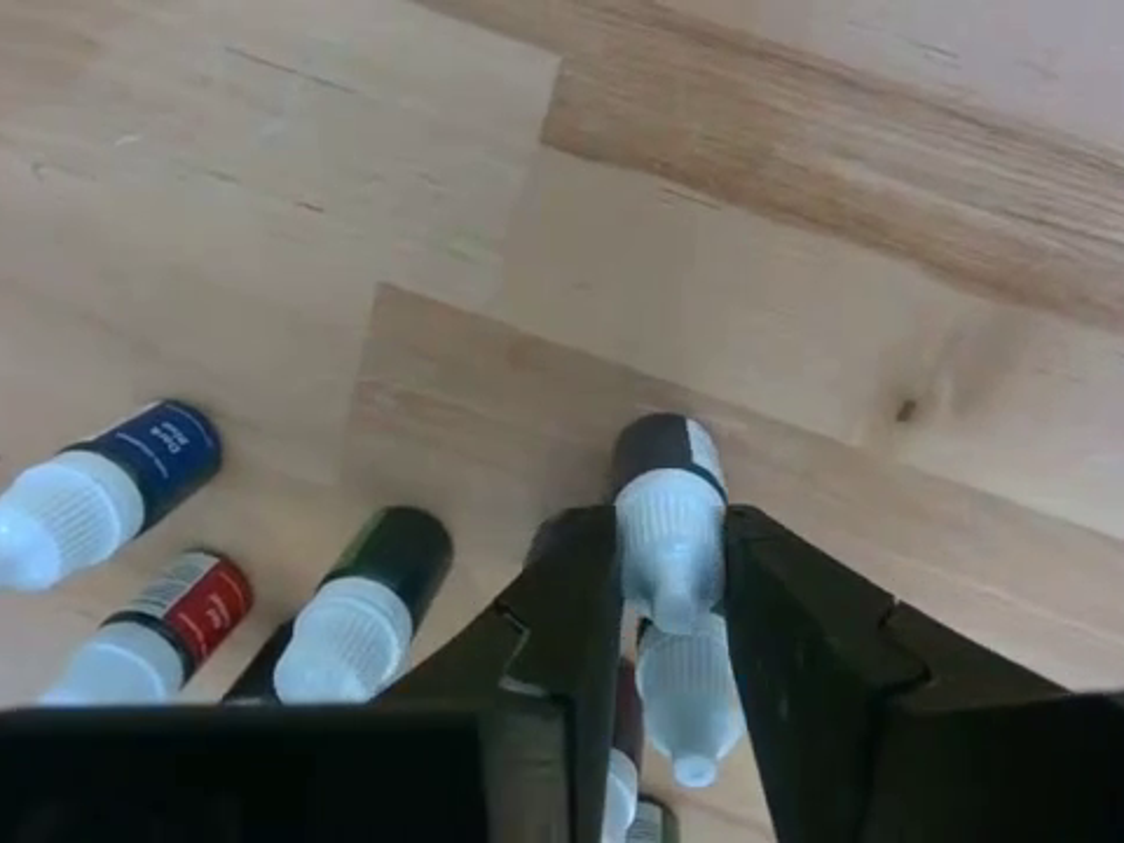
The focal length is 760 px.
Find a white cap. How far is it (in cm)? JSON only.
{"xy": [343, 659], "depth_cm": 11.3}
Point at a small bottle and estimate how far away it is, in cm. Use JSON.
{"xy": [92, 495], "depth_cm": 11.6}
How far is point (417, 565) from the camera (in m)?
0.136
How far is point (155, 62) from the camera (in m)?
0.122
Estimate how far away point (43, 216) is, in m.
0.133
